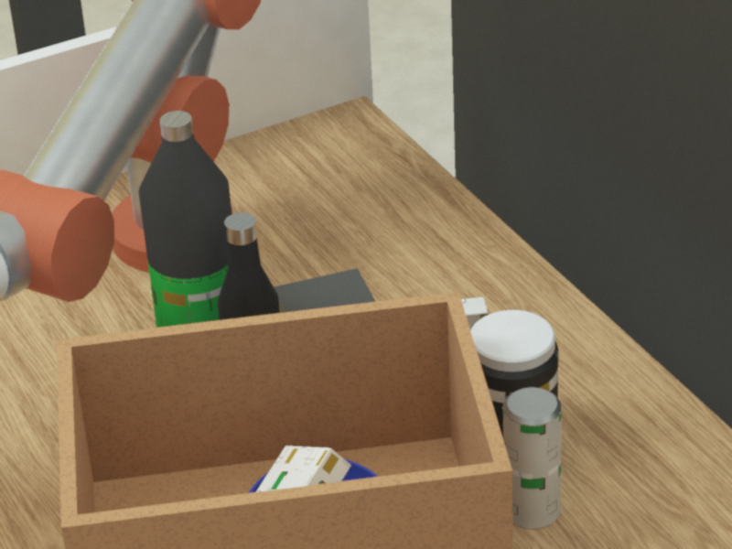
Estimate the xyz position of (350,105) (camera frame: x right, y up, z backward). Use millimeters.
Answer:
(-19, 210, -2560)

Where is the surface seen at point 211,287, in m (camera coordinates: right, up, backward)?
(-0.152, -0.013, -2.020)

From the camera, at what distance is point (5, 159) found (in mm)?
2369

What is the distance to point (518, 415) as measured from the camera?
1.849 m

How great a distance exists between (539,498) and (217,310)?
0.380m

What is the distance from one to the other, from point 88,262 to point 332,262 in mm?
354

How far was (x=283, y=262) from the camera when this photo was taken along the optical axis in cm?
229.2

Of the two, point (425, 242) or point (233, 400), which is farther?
point (425, 242)

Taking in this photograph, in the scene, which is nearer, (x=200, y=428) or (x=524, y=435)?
(x=524, y=435)

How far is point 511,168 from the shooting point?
8.506 ft

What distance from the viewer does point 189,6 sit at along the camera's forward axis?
7.111 ft

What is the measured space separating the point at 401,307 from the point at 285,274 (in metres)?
0.366

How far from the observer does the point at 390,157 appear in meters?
2.458

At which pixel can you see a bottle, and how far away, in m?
[184,226], 1.971 m

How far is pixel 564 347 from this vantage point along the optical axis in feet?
7.035

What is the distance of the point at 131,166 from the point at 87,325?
0.182 metres

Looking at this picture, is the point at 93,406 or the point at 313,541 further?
the point at 93,406

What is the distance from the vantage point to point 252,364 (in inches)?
76.54
